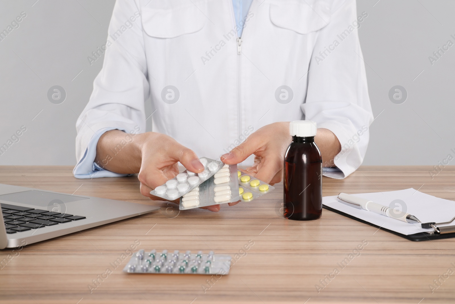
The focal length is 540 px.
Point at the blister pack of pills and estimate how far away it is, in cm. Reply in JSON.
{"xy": [178, 263], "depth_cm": 52.4}
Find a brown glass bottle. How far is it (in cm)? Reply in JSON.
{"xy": [302, 180], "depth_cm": 64.4}
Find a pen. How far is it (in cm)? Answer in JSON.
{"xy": [376, 208], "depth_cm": 66.0}
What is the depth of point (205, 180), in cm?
68.4
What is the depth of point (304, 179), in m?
0.643
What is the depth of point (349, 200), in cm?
69.3
